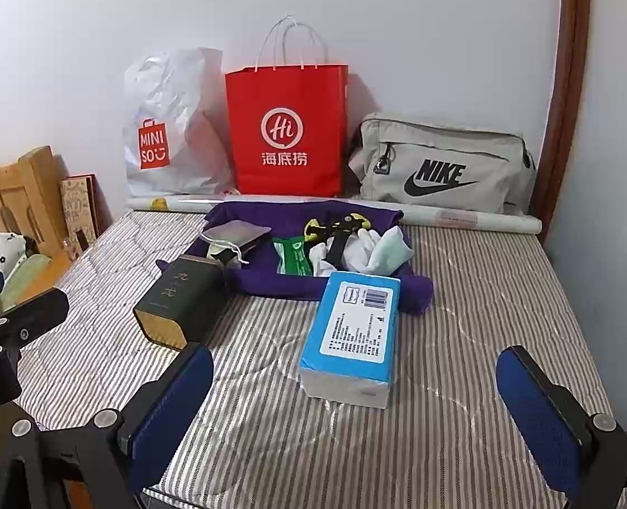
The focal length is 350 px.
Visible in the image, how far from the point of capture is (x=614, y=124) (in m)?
0.424

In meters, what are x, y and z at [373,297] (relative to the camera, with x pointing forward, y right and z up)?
(0.394, 0.069, -0.050)

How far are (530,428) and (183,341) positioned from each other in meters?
0.392

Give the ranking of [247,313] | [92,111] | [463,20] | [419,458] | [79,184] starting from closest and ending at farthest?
[419,458], [247,313], [463,20], [92,111], [79,184]

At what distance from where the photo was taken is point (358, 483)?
272 mm

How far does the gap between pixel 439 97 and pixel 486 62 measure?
139 millimetres

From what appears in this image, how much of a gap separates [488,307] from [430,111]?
460mm

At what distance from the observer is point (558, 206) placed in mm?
668

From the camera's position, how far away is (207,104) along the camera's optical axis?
2.100 ft

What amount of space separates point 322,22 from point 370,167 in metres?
0.335

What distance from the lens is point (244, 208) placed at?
64.6cm

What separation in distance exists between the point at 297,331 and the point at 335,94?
42.9cm

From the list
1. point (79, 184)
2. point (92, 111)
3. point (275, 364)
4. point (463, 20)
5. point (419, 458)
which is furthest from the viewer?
point (79, 184)

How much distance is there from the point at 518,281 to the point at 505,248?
0.097 meters

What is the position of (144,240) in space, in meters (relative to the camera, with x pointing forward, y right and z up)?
(0.631, -0.338, 0.026)

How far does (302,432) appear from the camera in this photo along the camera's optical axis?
1.057 ft

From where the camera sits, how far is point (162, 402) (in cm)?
8.1

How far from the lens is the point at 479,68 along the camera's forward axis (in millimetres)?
605

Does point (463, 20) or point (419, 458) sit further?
point (463, 20)

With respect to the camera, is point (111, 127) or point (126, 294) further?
point (111, 127)

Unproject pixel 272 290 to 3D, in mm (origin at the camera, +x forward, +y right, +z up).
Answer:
(477, -58, -50)

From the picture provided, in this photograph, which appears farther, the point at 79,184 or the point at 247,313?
the point at 79,184

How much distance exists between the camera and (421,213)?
0.615m
